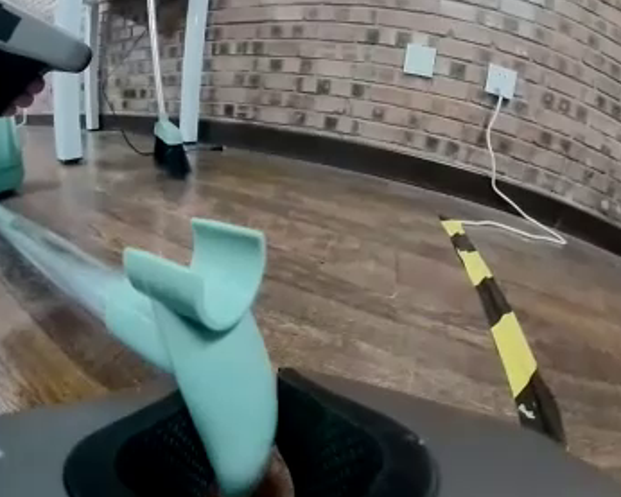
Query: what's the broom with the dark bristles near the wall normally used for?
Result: sweeping floors
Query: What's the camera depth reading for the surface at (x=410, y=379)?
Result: 18.1 cm.
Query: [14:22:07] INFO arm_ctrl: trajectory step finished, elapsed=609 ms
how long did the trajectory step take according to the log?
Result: it took 609 ms.
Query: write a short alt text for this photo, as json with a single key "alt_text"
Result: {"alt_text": "a teal plastic part up close above a wood floor, with a brick wall and yellow and black striped tape behind it"}
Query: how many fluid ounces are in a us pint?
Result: 16 fluid ounces
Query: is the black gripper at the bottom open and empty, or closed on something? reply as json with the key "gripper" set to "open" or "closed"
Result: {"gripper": "closed"}
